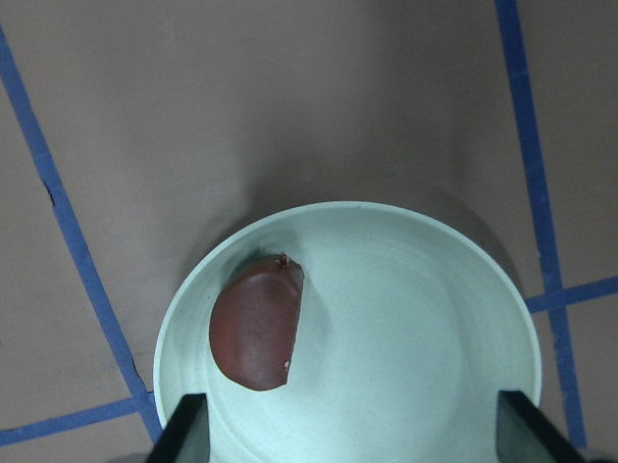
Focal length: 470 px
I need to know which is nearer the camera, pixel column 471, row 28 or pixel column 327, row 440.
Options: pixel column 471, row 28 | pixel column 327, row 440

pixel column 471, row 28

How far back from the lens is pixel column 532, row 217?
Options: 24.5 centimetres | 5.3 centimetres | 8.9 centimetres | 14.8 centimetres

24.5 centimetres

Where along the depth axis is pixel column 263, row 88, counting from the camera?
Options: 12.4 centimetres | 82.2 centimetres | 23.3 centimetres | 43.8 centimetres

23.3 centimetres

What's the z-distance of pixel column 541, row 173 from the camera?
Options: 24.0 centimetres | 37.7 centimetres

24.0 centimetres

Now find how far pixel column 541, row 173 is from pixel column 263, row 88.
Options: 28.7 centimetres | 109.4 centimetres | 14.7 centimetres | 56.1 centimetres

14.7 centimetres

